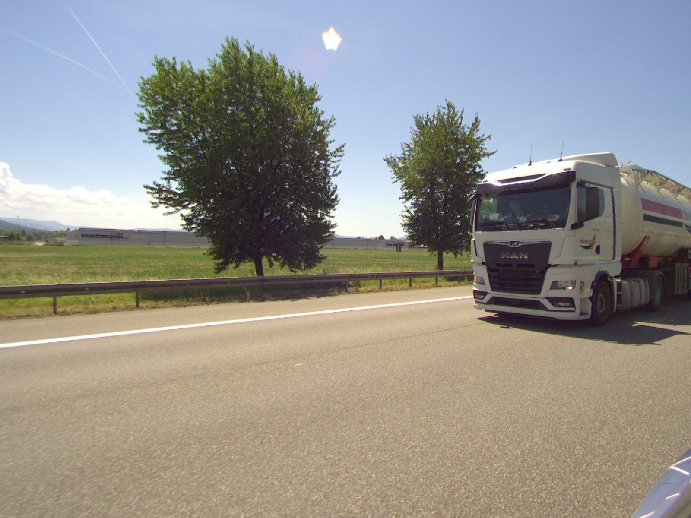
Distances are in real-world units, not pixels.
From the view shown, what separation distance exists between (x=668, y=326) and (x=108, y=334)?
11.0 metres

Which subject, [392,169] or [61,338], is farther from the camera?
[392,169]

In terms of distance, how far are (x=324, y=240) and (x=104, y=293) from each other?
37.1 feet

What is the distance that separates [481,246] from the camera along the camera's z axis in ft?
34.0

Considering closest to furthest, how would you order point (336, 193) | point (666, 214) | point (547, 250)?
point (547, 250), point (666, 214), point (336, 193)

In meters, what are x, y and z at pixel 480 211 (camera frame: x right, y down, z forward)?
(3.34, -1.14, 10.63)

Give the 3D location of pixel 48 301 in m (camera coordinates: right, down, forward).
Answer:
(-8.45, 1.18, 12.09)

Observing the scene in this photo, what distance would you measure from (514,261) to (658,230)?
5.02 metres

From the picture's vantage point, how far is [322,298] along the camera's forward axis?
14.2 metres

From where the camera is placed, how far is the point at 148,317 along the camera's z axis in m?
9.74

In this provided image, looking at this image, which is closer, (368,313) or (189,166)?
(368,313)

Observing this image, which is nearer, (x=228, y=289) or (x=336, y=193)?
(x=228, y=289)

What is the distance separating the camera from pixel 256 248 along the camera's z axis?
19.2m

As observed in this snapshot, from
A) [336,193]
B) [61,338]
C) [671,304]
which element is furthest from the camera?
[336,193]

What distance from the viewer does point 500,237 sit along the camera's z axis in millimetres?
9946

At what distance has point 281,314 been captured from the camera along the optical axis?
35.2 ft

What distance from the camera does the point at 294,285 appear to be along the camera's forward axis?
1783 cm

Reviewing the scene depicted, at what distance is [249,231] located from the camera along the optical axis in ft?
62.3

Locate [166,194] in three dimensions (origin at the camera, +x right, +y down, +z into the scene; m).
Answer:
(-6.90, -2.39, 16.44)

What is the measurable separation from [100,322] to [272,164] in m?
14.1

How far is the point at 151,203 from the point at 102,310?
7.76 m

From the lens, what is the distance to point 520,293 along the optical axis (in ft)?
31.3

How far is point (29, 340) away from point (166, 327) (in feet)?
7.54
